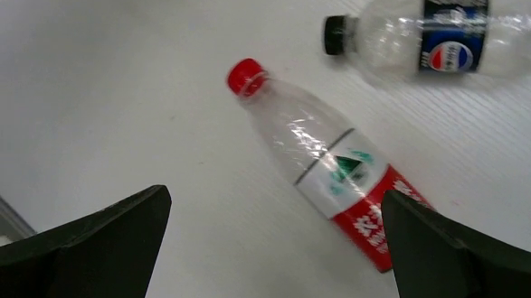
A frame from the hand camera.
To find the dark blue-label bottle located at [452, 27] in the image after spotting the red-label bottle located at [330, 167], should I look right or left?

Right

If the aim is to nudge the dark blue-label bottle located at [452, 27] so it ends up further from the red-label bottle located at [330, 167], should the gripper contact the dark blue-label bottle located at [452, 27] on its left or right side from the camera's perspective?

Left

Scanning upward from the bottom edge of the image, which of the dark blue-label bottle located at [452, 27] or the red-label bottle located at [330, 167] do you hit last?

The dark blue-label bottle

